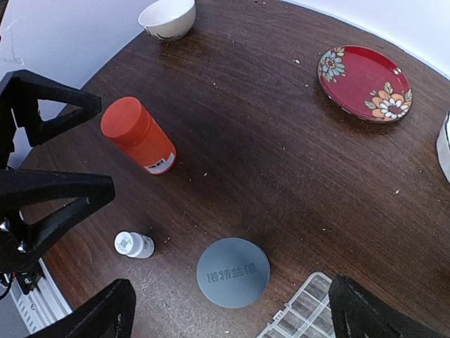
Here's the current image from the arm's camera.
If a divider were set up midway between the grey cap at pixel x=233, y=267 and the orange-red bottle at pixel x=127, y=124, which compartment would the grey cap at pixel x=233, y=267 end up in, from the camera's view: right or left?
Right

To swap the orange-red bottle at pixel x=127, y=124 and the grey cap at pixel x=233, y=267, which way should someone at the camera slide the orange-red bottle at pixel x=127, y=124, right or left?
Right

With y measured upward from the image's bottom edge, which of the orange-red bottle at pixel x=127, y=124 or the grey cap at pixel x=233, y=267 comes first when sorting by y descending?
The orange-red bottle

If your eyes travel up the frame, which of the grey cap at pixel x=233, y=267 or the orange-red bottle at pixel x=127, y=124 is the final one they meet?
The orange-red bottle

